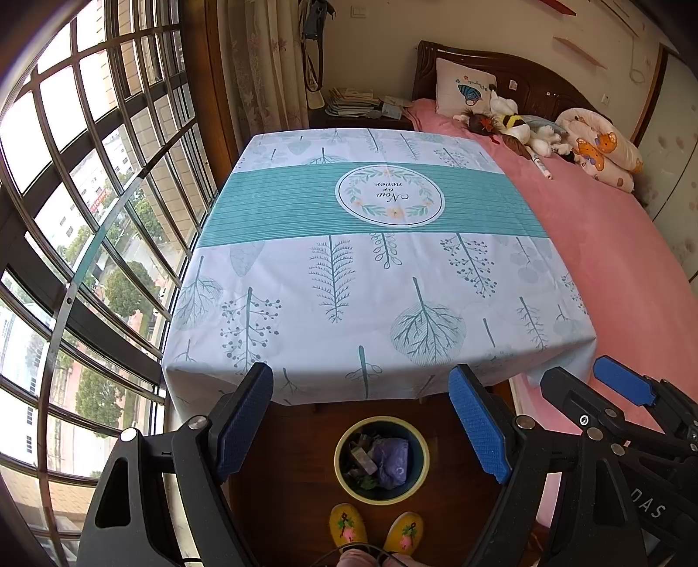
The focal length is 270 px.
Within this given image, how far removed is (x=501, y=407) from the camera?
0.083m

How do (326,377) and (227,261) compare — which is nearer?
(326,377)

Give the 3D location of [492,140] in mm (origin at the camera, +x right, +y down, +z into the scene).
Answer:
(646, -775, 1029)

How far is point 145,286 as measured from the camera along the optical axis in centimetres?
52.5

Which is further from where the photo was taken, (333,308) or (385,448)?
(385,448)

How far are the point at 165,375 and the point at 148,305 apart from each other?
39.4 centimetres

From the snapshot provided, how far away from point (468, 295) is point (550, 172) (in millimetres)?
1111

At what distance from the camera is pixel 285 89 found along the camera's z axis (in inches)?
33.97

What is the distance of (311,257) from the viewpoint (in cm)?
38.7

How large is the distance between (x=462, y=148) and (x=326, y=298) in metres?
0.607

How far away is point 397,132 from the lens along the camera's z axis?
65.4 cm

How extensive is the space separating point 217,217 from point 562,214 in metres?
1.071

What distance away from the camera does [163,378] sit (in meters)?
0.575

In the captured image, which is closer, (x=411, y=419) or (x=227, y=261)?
(x=227, y=261)

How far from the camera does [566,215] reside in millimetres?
750

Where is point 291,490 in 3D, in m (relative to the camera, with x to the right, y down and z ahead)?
(-0.236, 0.658, 0.729)

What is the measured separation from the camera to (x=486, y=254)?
1.335 ft

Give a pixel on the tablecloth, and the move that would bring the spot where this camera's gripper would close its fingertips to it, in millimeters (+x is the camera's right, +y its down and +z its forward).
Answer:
(371, 279), offset (15, -61, 237)
